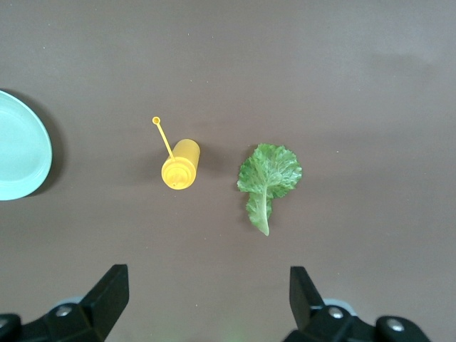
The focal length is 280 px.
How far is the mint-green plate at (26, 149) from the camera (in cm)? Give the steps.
True size: about 16.0 cm
Edge pixels: (26, 105), (26, 195)
Size in the image = 195 - 105 = 90 px
Distance = focal length * true size / size in the image = 280 * 16.0 / 90 = 49.8 cm
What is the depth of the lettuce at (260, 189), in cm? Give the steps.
True size: about 14.1 cm
Edge pixels: (248, 212), (284, 147)
Size in the image = sqrt((284 - 248)^2 + (212 - 147)^2) = 74 px
Distance = focal length * true size / size in the image = 280 * 14.1 / 74 = 53.4 cm
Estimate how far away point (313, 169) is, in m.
0.538
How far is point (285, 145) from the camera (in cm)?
52.1
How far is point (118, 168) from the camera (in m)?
0.515
